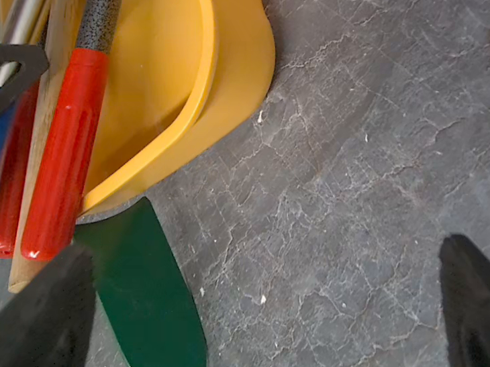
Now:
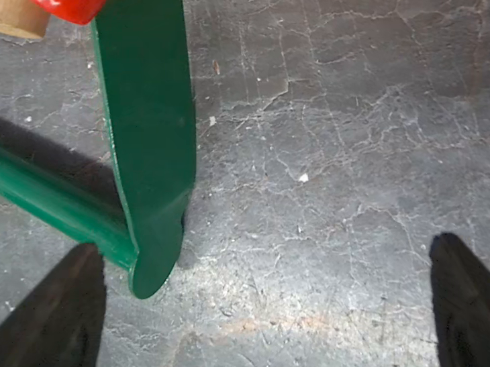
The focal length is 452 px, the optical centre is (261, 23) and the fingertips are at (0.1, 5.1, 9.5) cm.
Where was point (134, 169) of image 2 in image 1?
[143, 356]
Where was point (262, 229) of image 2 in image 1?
[256, 361]
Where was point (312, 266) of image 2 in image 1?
out of view
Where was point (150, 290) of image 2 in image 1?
out of view
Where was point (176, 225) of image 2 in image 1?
out of view
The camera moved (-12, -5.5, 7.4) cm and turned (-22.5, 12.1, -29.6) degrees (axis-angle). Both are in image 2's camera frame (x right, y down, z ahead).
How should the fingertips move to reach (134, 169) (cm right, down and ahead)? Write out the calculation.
In image 1: (143, 356)
Lens distortion: small
Corrected for the turn = (143, 356) rotated by (22.5, -12.1, 29.6) degrees = (-39, 48)
Parallax in x = -39 - 134 = -173 px
Pixels from centre = -39 - 261 = -300 px
Depth = (focal length · move right - pixels from centre · move ahead) / parallax = (452 · (-12) - (-300) · 7.4) / (-173) = (-5424 - (-2220)) / (-173) = -3204 / (-173) = 18.5 cm
Right of the camera ≈ -5.2 cm
Down from the camera ≈ 5.6 cm
Offset = (right, down, depth) - fingertips = (-5.2, 5.6, 18.5) - (0.1, 5.1, 9.5) = (-5.3, 0.5, 9.0) cm
Is that point where the fingertips would close? no
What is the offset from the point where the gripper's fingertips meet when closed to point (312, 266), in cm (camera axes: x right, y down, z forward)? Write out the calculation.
In image 1: out of view, so can't triangulate
Depth ≈ 19.9 cm
Right of the camera ≈ 2.3 cm
Down from the camera ≈ 10.0 cm
Offset = (right, down, depth) - fingertips = (2.3, 10.0, 19.9) - (0.1, 5.1, 9.5) = (2.2, 4.9, 10.4) cm
Is that point where the fingertips would close? no
